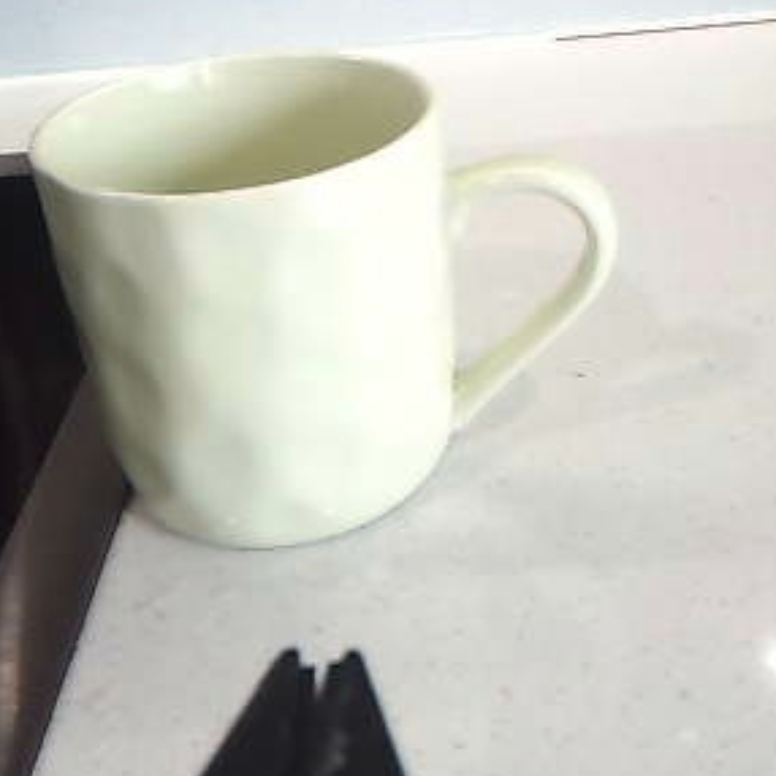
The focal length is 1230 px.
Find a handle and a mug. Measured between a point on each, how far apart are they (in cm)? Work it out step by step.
Handle: at (554, 180), depth ≈ 29.0 cm
Mug: at (253, 212), depth ≈ 25.0 cm
Gap across the image ≈ 6.5 cm
Depth gap = 29.0 - 25.0 = 4.0 cm
Straight-line distance = √(gap across the image² + depth gap²) = √(6.5² + 4.0²) = 7.6 cm
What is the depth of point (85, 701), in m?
0.245
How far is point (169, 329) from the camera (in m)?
0.258
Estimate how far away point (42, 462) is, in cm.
33.4
